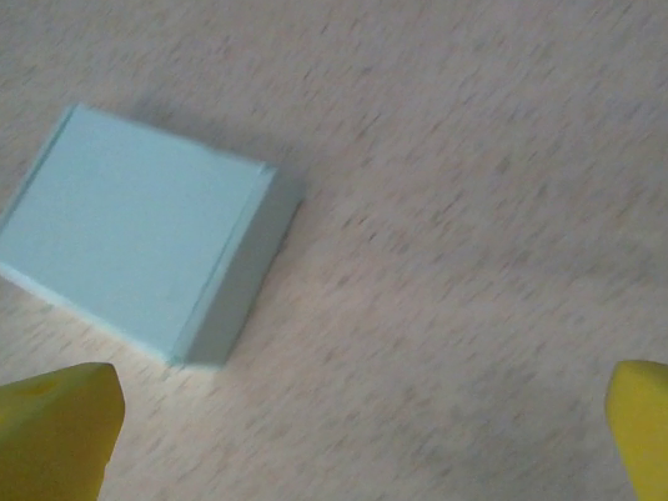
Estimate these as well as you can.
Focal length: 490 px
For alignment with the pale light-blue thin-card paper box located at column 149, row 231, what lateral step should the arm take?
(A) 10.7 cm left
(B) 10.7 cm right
(A) 10.7 cm left
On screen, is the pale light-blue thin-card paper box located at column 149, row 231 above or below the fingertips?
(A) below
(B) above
(B) above
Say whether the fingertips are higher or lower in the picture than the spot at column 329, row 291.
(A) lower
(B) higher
(A) lower
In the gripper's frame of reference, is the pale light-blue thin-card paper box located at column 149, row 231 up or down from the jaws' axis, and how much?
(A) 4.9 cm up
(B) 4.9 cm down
(B) 4.9 cm down
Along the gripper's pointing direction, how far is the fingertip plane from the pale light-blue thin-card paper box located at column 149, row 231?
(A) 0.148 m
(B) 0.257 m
(A) 0.148 m
